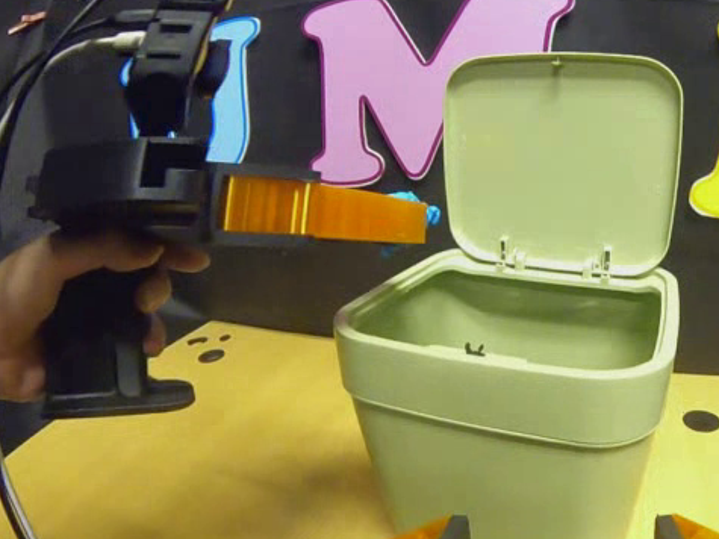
[INFO] the surface at 610,379 camera distance: 7.3 inches
[INFO] more distant: the surface at 403,147 or the surface at 530,314: the surface at 403,147
[INFO] viewer distance to the surface at 389,385: 10.5 inches
[INFO] measured distance the surface at 530,314 to the surface at 610,379: 9.1 inches
[INFO] closer: the surface at 569,223 or the surface at 704,221: the surface at 569,223
[INFO] the surface at 215,398 depth (from camera): 29.3 inches
